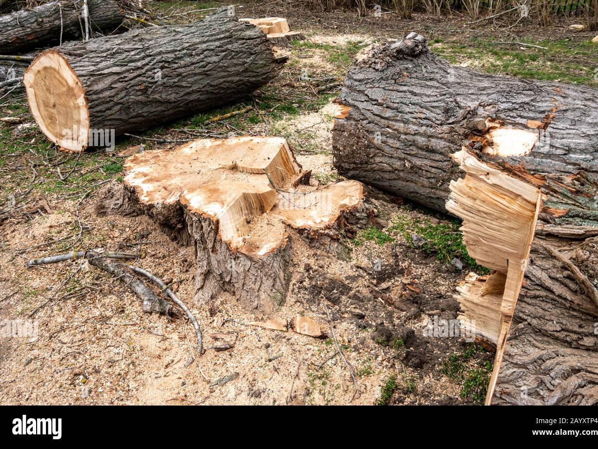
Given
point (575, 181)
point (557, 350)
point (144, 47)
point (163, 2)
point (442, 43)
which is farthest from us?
point (163, 2)

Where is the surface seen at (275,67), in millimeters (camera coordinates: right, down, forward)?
(-307, -2021, 6094)

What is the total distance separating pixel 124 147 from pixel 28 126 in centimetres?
141

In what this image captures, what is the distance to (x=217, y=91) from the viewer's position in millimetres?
5752

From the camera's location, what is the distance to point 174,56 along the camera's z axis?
5.39m

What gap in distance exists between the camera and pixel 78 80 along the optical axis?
472 centimetres

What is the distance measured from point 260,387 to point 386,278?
1194mm

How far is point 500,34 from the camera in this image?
318 inches

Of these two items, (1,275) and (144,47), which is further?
(144,47)

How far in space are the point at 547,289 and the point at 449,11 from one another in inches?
334

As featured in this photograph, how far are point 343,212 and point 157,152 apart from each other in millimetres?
1734

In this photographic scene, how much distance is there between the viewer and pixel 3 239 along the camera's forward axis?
3.85 meters

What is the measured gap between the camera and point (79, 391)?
2574 mm

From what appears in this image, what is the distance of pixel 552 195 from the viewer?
8.04 ft

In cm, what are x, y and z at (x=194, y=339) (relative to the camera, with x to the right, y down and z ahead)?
(-64, 70, 289)

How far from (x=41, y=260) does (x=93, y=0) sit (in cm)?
561

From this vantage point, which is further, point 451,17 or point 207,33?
point 451,17

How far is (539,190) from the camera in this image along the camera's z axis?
2447mm

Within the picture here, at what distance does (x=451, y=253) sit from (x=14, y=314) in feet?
9.97

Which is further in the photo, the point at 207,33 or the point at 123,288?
the point at 207,33

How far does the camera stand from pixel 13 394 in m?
2.59

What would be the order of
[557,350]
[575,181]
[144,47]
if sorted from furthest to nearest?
[144,47], [575,181], [557,350]

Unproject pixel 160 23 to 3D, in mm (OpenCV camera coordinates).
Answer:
(-2546, -3695, 8737)
